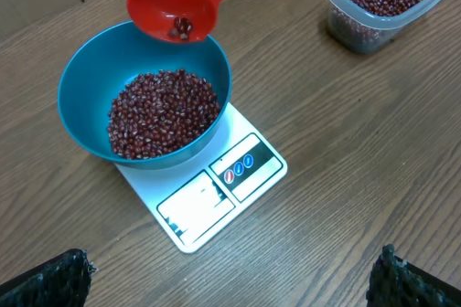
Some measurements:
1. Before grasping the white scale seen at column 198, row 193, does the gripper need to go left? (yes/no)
Yes
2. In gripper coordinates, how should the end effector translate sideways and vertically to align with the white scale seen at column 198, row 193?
Left by 4.0 cm, then down by 10.3 cm
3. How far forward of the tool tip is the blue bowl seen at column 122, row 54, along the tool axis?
28.3 cm
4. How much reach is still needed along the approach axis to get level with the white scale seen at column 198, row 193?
20.7 cm
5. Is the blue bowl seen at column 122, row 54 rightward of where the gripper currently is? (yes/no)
No
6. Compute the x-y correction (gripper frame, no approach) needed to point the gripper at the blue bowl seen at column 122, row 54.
Left by 12.7 cm, then up by 3.4 cm
